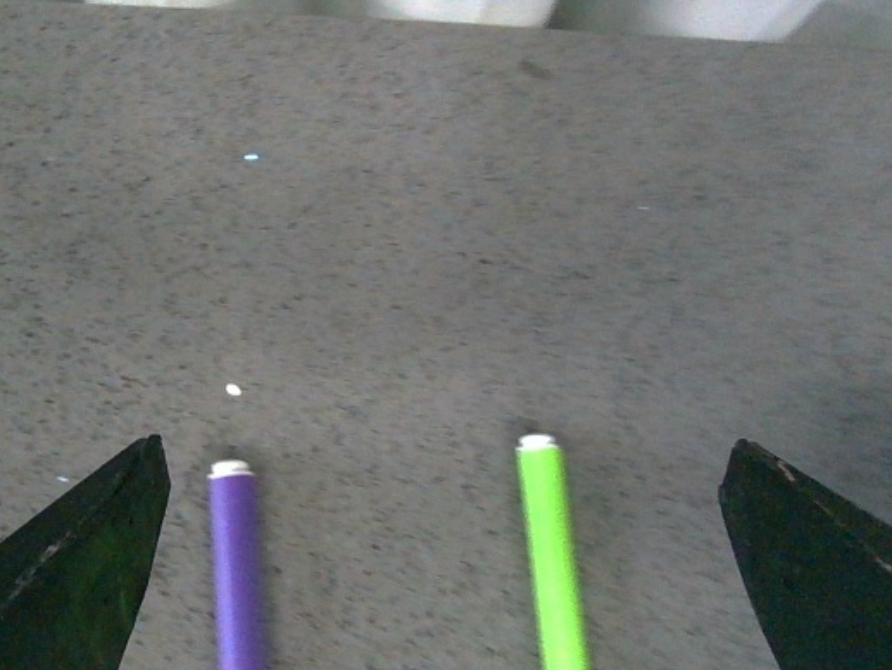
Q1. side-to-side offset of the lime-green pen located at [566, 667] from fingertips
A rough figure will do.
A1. 2 inches right

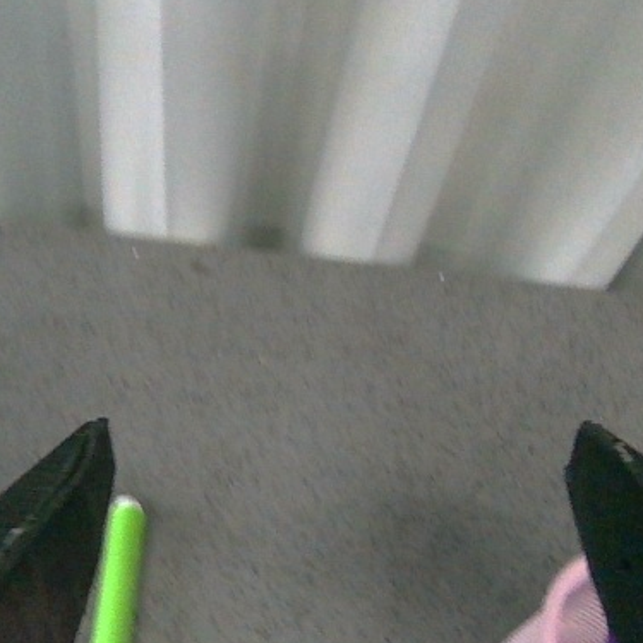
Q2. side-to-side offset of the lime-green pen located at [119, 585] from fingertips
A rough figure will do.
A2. 3 inches left

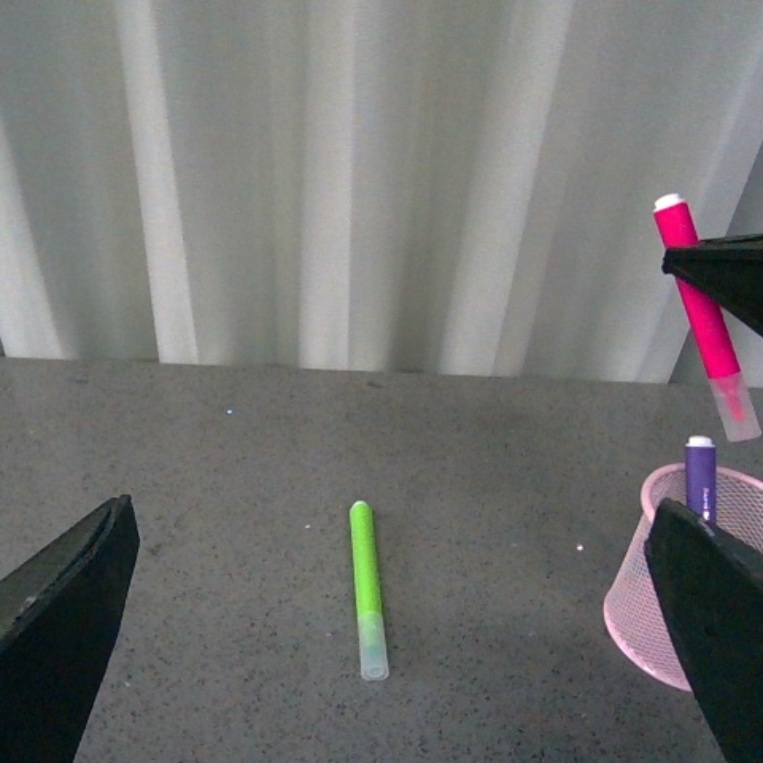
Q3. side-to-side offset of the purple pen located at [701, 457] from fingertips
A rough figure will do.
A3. 8 inches right

